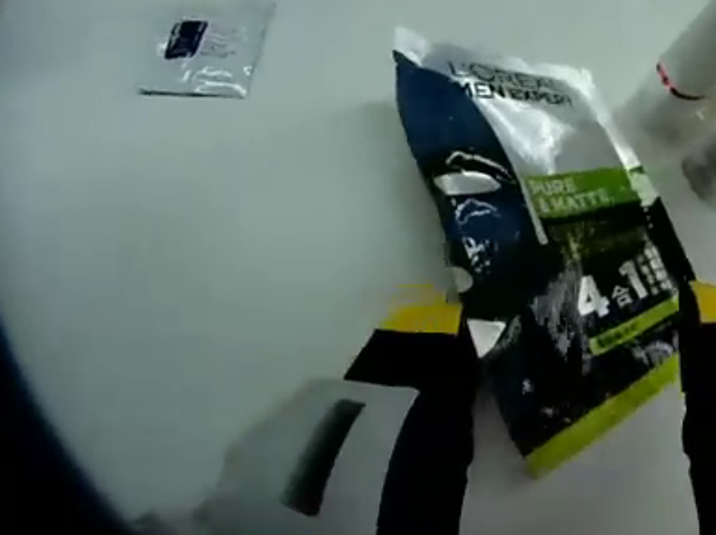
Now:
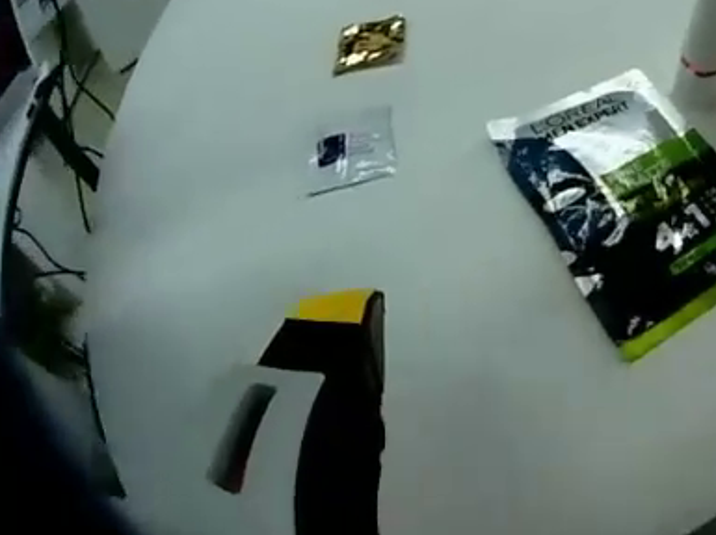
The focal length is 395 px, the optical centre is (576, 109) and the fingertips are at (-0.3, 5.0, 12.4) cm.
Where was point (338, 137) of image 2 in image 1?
[198, 24]
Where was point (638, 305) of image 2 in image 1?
[551, 391]
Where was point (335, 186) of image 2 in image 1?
[172, 91]
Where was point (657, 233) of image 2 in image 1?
[580, 288]
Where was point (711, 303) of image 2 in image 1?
[635, 402]
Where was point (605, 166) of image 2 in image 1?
[531, 164]
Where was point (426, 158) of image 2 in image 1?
[289, 86]
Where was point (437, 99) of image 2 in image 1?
[334, 13]
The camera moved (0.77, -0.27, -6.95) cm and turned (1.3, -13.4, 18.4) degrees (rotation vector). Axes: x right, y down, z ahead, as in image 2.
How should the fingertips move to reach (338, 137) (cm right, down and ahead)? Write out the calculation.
Same point in image 1: (198, 24)
Lens distortion: too large to triangulate
Estimated depth ≈ 23.5 cm
Right of the camera ≈ -16.3 cm
Down from the camera ≈ 1.9 cm
Offset = (right, down, depth) − fingertips = (-16.3, 1.9, 23.5) − (-0.3, 5.0, 12.4) = (-16.0, -3.1, 11.1) cm
Is that point where the fingertips would close? no
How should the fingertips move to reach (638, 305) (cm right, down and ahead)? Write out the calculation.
Same point in image 1: (551, 391)
Lens distortion: too large to triangulate
Estimated depth ≈ 17.5 cm
Right of the camera ≈ 3.1 cm
Down from the camera ≈ 9.6 cm
Offset = (right, down, depth) − fingertips = (3.1, 9.6, 17.5) − (-0.3, 5.0, 12.4) = (3.4, 4.6, 5.1) cm
Is that point where the fingertips would close? no
